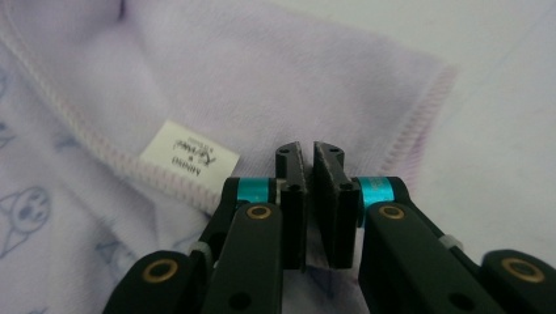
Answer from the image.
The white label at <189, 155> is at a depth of 12 centimetres.
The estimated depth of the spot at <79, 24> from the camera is 16 centimetres.
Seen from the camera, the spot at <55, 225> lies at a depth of 11 centimetres.
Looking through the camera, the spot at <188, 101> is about 13 centimetres away.
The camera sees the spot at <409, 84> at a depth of 13 centimetres.
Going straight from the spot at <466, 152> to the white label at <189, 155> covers 11 centimetres.
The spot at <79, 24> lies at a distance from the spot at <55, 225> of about 12 centimetres.
